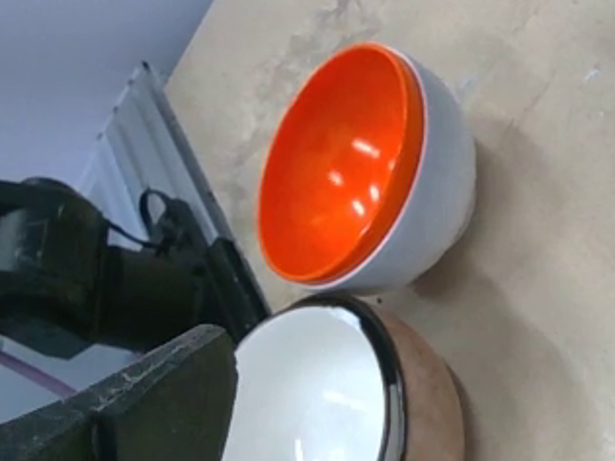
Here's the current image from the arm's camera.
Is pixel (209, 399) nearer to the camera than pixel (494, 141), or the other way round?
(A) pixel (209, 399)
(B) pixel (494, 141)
(A) pixel (209, 399)
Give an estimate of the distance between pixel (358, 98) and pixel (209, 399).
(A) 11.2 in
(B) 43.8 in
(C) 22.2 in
(A) 11.2 in
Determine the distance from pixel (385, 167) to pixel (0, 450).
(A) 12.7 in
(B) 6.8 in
(A) 12.7 in
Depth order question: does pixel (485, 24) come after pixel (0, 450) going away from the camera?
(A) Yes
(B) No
(A) Yes
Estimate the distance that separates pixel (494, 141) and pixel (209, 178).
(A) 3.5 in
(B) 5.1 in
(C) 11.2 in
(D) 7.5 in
(C) 11.2 in
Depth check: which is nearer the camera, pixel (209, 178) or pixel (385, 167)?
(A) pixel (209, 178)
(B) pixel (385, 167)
(B) pixel (385, 167)
